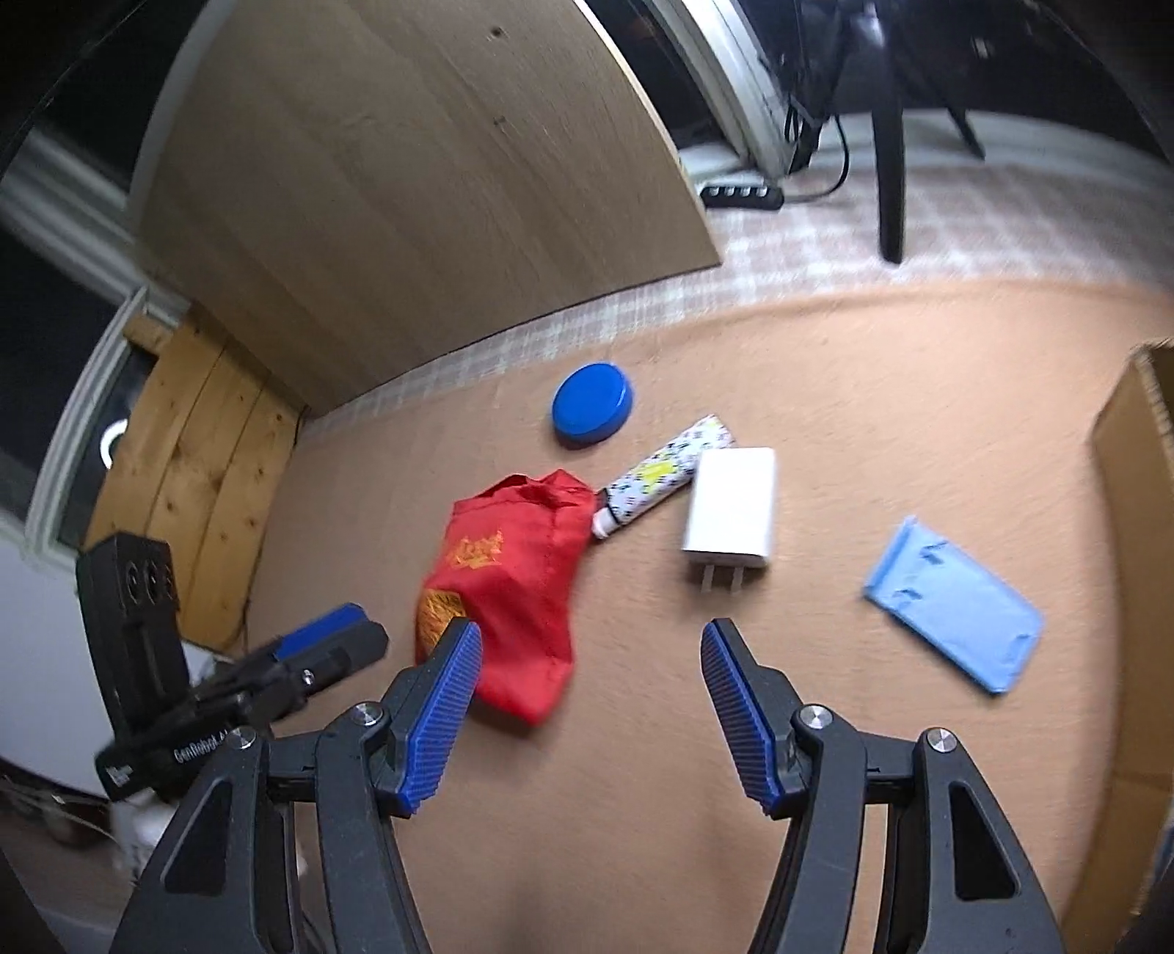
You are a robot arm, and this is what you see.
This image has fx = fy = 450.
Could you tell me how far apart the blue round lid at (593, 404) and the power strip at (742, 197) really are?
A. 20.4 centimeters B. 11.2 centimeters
A.
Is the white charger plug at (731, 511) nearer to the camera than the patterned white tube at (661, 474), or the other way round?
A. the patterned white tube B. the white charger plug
B.
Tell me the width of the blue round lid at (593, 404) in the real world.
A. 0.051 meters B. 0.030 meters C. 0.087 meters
A.
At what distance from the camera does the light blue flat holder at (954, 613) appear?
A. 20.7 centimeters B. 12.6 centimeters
B.
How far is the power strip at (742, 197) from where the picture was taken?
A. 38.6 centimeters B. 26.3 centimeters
B.
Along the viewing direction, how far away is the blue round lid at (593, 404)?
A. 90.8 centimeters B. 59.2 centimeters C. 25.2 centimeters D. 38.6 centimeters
C.
